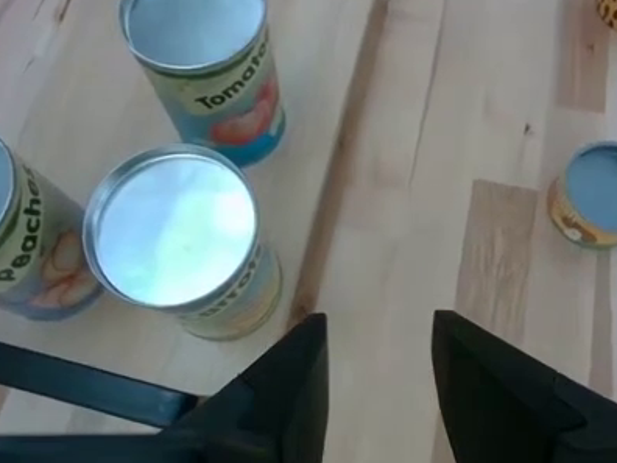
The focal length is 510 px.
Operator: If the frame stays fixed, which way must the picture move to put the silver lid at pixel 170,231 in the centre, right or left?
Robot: Right
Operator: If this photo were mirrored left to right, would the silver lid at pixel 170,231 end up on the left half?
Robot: No
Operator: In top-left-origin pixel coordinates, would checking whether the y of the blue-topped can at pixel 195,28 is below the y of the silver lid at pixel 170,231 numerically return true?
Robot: Yes
